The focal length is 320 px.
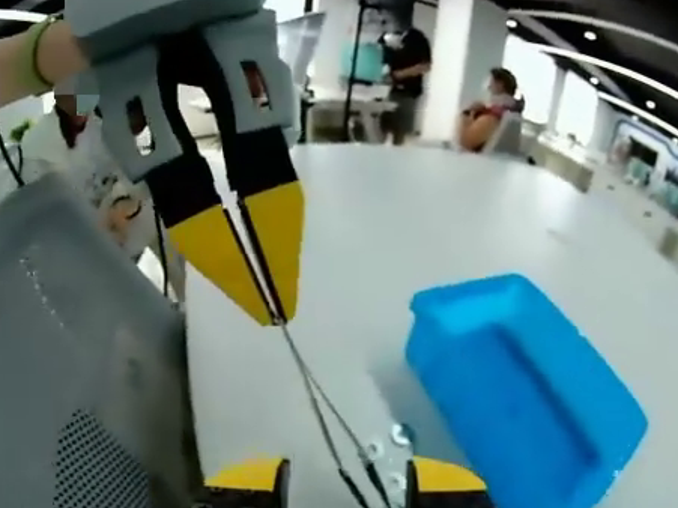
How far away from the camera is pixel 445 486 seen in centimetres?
7.0

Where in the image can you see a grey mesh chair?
[27, 367]

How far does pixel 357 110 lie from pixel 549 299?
2.097 m

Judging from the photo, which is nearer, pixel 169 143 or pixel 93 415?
pixel 169 143

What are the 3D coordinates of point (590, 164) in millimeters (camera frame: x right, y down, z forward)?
(2258, -926, 2174)

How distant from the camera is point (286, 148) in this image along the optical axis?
11.3cm

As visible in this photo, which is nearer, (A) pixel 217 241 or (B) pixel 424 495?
(B) pixel 424 495

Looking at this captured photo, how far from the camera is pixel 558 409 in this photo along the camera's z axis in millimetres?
182

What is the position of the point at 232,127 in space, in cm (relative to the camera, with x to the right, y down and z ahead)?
(-3.9, -4.8, 10.8)

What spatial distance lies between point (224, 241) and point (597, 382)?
255 mm

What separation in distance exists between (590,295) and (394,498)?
0.378 metres

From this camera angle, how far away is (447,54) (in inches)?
125.28

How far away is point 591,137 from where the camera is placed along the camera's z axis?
406.5cm

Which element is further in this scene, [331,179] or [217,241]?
[331,179]

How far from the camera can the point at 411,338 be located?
0.213 meters

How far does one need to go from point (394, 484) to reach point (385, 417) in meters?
0.047

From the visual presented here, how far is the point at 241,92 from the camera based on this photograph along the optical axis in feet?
0.345

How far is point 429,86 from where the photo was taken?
363.8cm
